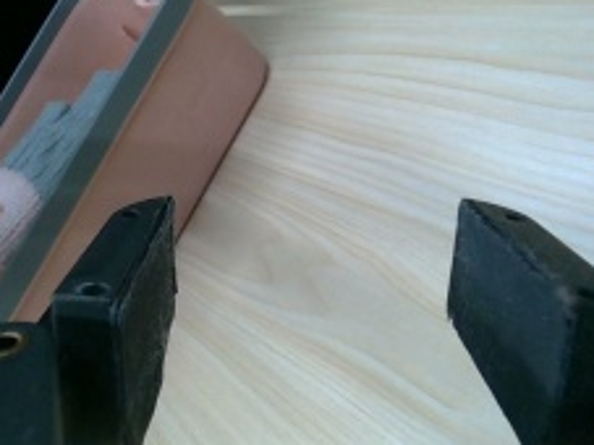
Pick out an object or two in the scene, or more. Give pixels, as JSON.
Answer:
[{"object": "basin", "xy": [98, 106]}]

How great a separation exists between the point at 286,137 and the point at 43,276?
15.3 cm

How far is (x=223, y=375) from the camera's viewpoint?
28.4cm

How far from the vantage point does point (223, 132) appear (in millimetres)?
349

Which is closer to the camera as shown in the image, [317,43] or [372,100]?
[372,100]

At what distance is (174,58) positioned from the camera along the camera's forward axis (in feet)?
1.011

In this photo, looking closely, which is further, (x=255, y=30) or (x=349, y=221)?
(x=255, y=30)

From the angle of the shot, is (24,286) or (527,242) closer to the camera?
(527,242)

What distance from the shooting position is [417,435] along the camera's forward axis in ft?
0.695

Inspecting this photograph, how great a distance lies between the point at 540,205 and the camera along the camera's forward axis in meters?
0.217

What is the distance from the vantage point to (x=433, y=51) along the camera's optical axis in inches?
11.18

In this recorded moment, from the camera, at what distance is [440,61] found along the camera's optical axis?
27.8 cm

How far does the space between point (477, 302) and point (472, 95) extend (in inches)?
7.60

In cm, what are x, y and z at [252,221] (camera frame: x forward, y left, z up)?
(31.7, 2.5, 0.1)

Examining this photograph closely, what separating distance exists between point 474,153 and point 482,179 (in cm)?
1.4

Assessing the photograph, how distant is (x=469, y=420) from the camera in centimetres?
20.3

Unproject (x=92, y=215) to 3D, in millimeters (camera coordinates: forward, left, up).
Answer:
(302, 111, 4)

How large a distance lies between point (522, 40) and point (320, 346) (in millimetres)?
161
